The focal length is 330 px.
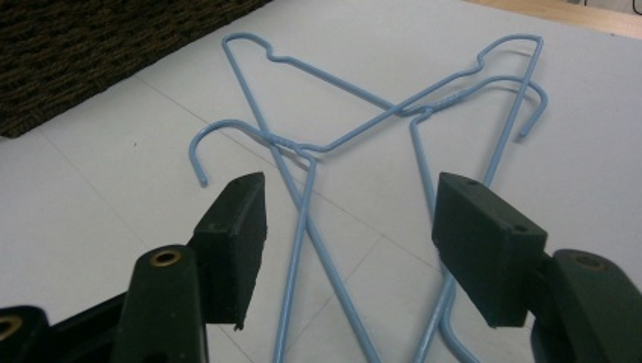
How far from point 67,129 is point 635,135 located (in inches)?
16.75

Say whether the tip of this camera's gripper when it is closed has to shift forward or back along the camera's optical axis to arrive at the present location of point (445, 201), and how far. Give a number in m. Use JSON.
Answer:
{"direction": "back", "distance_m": 0.017}

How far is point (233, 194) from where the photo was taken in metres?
0.089

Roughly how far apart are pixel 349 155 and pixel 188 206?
0.367 ft

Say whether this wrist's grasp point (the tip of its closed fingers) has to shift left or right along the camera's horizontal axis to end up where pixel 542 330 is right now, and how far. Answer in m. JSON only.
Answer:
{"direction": "right", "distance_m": 0.035}

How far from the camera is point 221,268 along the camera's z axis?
0.073 m

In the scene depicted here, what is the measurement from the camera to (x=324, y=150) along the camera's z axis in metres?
0.233

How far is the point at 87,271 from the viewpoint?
0.188 meters

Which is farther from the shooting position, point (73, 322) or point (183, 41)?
point (183, 41)

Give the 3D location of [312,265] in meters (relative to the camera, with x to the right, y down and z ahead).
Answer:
(-0.004, 0.046, 0.179)

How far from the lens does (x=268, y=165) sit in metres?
0.230

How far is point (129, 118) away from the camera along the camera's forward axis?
0.903ft

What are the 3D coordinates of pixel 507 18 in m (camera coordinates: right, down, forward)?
(0.189, -0.164, 0.329)

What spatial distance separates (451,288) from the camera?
16.4 cm

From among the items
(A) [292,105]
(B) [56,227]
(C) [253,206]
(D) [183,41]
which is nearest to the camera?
(C) [253,206]

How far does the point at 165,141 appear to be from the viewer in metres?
0.254

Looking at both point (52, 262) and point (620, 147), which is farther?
point (620, 147)

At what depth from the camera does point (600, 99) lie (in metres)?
0.245

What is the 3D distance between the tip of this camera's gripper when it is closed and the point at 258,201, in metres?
0.032

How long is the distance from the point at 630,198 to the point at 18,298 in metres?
0.351

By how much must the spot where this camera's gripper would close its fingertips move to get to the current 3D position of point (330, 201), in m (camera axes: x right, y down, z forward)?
(-0.002, 0.006, 0.093)

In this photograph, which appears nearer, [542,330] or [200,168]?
[542,330]

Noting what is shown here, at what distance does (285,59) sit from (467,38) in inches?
6.86

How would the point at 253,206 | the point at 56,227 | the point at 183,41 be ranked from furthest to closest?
the point at 183,41 > the point at 56,227 > the point at 253,206

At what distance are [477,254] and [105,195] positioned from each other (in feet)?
0.769

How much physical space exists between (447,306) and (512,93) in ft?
0.610

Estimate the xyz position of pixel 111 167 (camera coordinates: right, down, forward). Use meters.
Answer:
(-0.154, -0.010, 0.241)
